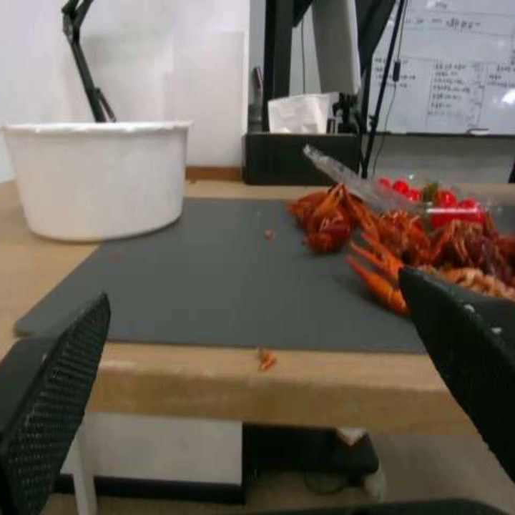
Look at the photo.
**From end to end, how long is the white bowl (m)?**
roughly 0.177m

**Please tell me the depth of the white bowl as seen from the camera. Answer in m.**
roughly 0.341m

